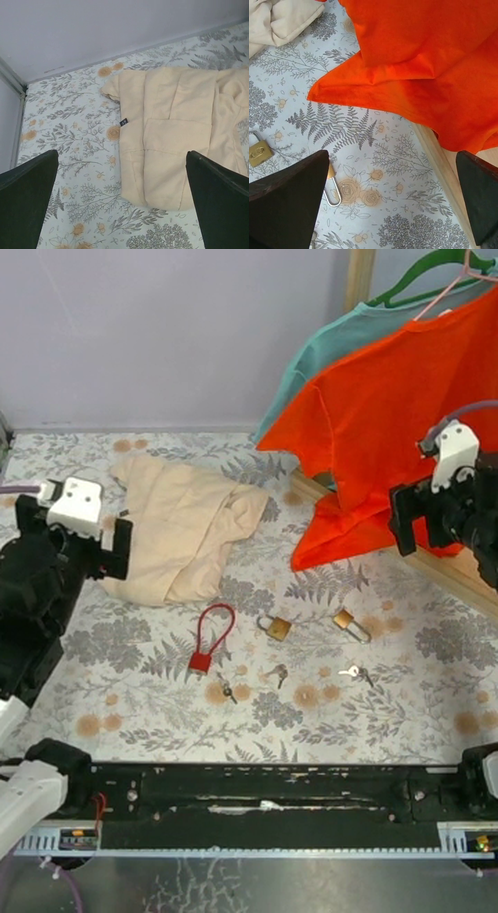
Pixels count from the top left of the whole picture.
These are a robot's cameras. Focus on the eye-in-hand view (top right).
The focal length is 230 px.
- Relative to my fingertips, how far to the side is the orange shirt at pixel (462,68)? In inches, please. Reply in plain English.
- Compared with the fingertips, the orange shirt at pixel (462,68) sits off to the side by 4.8 in right.
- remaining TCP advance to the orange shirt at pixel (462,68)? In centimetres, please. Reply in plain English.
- Measured along the approach axis, the fingertips are short of the orange shirt at pixel (462,68) by 25.2 cm.
